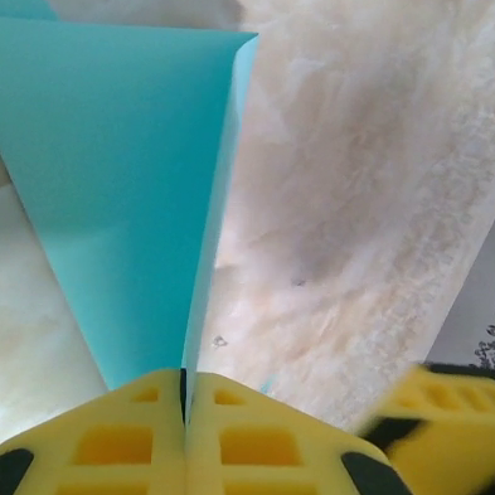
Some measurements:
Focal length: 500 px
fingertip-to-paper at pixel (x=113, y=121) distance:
0.06 m
